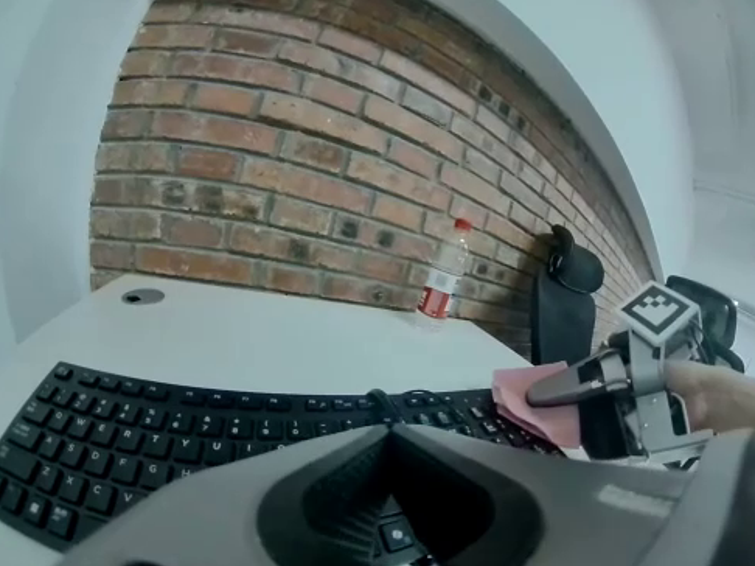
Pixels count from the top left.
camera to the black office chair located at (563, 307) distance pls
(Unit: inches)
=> The camera is 22 inches from the black office chair located at (563, 307).
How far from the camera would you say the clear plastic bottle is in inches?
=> The camera is 16 inches from the clear plastic bottle.
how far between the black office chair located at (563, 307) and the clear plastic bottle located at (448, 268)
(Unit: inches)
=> approx 16 inches
